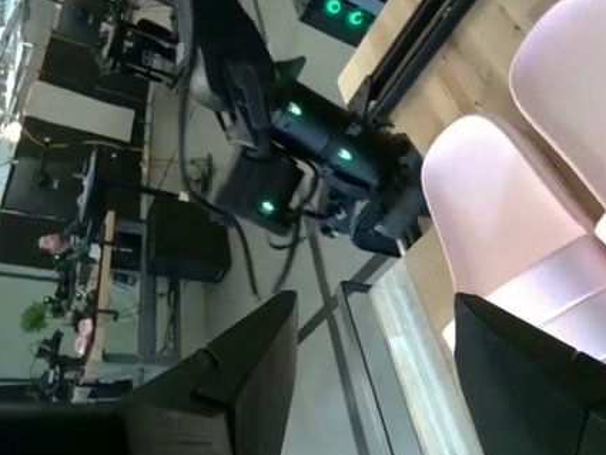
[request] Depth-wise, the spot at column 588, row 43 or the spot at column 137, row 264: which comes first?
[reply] The spot at column 588, row 43.
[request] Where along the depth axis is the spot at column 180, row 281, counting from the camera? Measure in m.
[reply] 4.0 m.
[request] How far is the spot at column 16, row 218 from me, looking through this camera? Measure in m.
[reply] 4.0 m.
